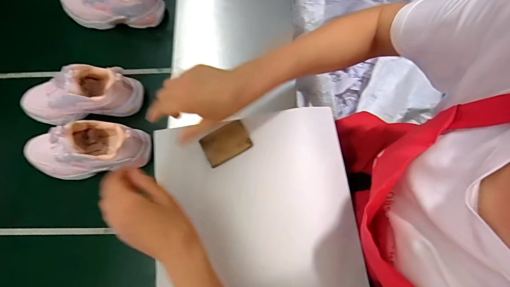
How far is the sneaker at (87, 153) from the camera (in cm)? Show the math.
Opposite edges: (27, 160), (150, 134)
Actual span parallel to the image plane ≈ 21.6 cm
Span in the image = √((150 − 27)² + (160 − 134)²) = 126 px
Focal length ≈ 290 px
Depth = focal length × actual span ÷ span in the image = 290 × 21.6 ÷ 126 = 49.7 cm
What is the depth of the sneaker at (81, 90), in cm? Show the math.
Opposite edges: (20, 101), (142, 85)
Actual span parallel to the image plane ≈ 22.5 cm
Span in the image = √((142 − 20)² + (101 − 85)²) = 123 px
Depth = focal length × actual span ÷ span in the image = 290 × 22.5 ÷ 123 = 53.0 cm
